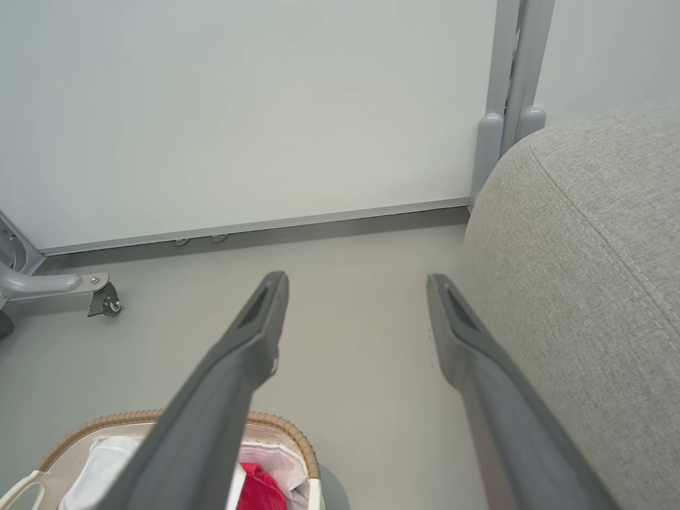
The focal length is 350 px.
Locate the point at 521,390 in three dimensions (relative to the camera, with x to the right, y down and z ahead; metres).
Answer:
(0.036, 0.027, 0.069)

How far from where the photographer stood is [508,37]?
48.6 centimetres

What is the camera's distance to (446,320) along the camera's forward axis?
0.088 m

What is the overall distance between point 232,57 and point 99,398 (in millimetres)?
577

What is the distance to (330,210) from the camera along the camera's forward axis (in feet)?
2.251

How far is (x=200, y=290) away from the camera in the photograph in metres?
0.703

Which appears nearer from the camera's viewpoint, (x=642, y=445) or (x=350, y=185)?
(x=642, y=445)

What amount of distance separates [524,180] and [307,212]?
454mm

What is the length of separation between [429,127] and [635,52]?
314 millimetres

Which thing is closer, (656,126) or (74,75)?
(656,126)

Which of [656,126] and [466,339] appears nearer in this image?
[466,339]

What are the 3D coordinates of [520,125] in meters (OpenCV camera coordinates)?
(0.297, -0.212, 0.561)

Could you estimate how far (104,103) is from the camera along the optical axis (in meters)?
0.545

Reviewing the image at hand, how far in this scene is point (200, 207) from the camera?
68.1 cm

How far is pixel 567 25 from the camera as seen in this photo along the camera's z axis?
0.471 meters

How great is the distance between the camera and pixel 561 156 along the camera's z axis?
27.6cm

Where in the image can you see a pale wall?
[245,107]

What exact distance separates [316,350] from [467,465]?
0.862 ft

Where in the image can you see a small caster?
(104, 301)
